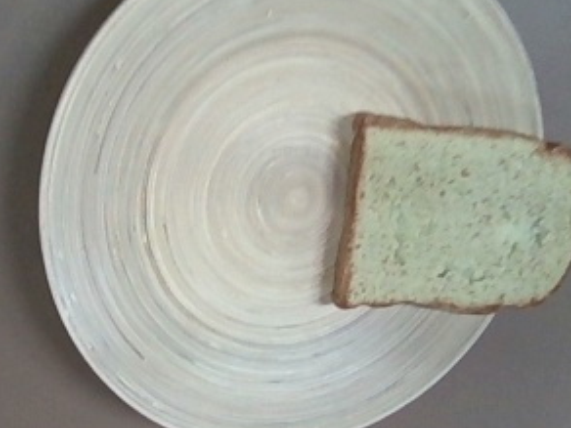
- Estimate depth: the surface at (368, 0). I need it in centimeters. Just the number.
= 43.0
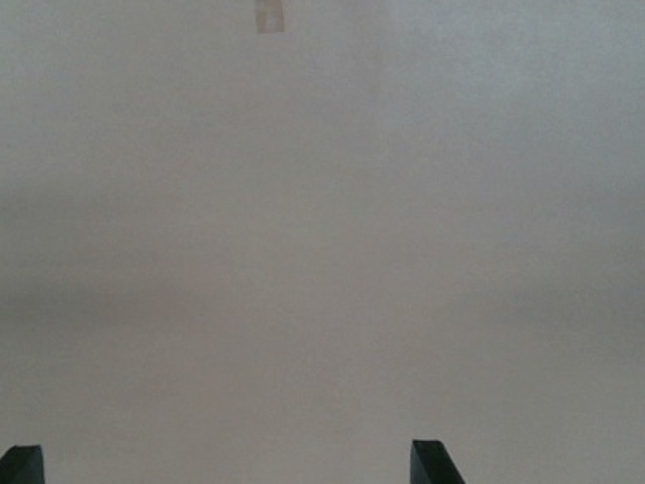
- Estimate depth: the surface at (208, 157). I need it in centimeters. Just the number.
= 53.7
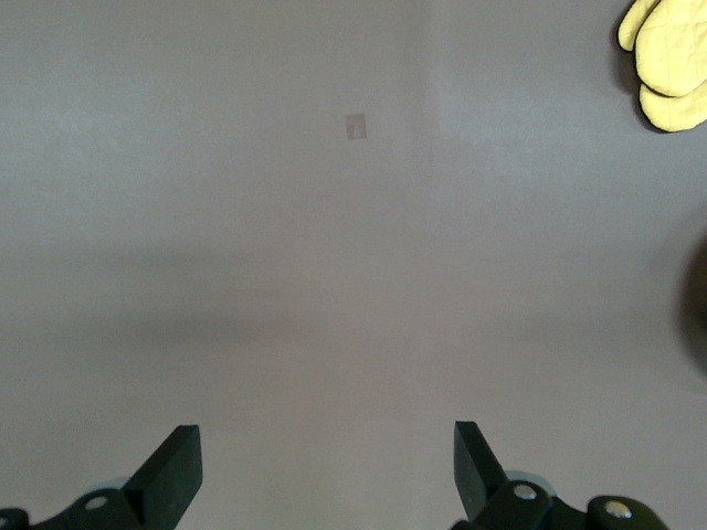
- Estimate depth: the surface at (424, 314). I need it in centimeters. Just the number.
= 57.2
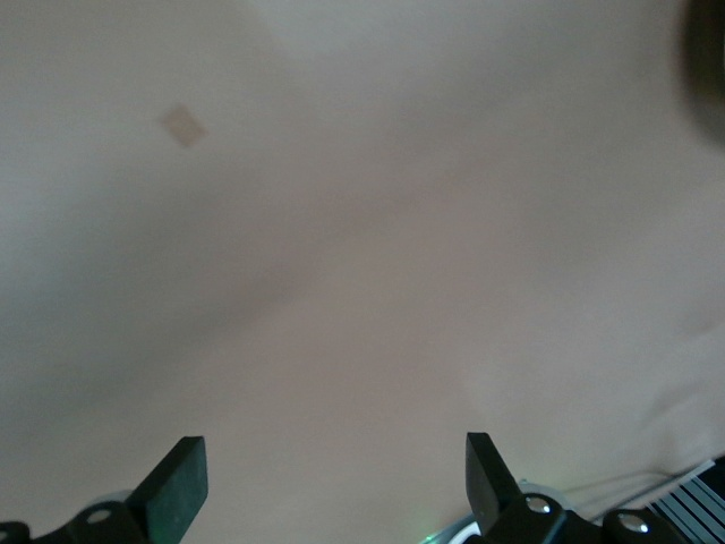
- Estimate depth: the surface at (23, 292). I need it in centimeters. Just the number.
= 37.5
